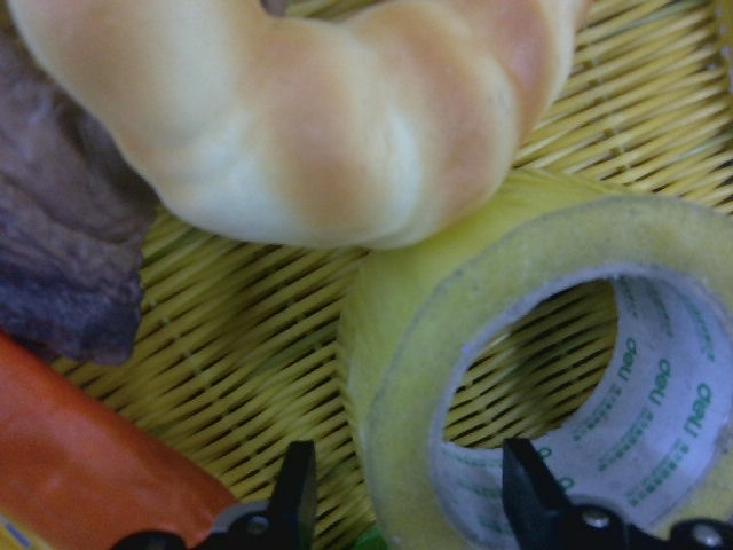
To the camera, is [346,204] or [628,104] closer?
[346,204]

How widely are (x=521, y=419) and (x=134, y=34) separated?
0.530 ft

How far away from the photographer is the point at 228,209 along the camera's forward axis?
0.309 feet

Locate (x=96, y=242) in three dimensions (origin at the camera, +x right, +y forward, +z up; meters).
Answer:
(-0.057, 0.110, 0.006)

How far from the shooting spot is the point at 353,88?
3.62 inches

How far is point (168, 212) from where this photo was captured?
0.457 feet

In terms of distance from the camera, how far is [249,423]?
16.2 centimetres

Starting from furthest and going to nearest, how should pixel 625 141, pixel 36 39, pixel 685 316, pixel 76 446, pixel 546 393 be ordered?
pixel 546 393 > pixel 625 141 > pixel 685 316 > pixel 76 446 > pixel 36 39

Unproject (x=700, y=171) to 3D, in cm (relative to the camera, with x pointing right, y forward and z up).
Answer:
(10.5, 16.9, 3.2)

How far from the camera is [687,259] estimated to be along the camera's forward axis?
0.116 meters

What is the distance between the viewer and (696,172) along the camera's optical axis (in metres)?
0.169

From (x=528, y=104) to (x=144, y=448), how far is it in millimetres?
120

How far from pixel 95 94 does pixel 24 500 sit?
92mm

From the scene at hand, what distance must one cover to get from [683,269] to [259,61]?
98 millimetres

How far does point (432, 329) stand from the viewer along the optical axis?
110mm

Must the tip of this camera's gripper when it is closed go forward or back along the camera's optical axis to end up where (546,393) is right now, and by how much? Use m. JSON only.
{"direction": "forward", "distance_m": 0.024}

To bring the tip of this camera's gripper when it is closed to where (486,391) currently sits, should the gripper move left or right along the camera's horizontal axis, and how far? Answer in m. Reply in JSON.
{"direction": "right", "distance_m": 0.027}

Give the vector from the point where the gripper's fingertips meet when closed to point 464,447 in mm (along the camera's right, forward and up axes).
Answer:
(20, 18, 1)

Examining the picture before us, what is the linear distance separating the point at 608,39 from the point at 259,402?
148mm

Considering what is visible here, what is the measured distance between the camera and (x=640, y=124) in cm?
16.1

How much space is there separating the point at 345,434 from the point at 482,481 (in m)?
0.055

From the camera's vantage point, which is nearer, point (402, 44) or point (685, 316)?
point (402, 44)

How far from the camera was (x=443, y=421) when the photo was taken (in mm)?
118

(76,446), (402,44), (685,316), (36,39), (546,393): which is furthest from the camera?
(546,393)

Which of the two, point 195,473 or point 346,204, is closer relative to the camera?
point 346,204

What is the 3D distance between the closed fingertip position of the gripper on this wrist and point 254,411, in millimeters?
50

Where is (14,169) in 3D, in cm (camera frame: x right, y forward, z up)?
(-6.8, 10.0, 2.0)
